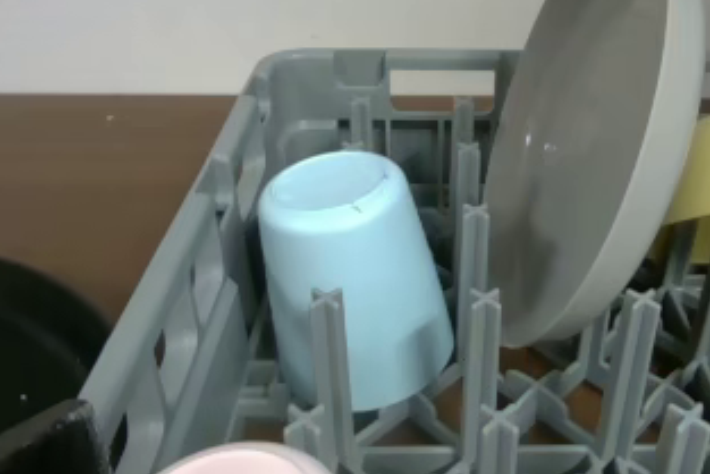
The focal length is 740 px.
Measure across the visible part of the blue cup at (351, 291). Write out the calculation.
Physical size ≈ 10.2 cm
Opposite edges: (318, 158), (381, 406)
Size in the image = √((381 − 318)² + (406 − 158)²) = 256 px
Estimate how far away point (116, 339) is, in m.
0.215
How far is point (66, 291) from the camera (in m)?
0.360
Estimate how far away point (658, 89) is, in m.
0.230
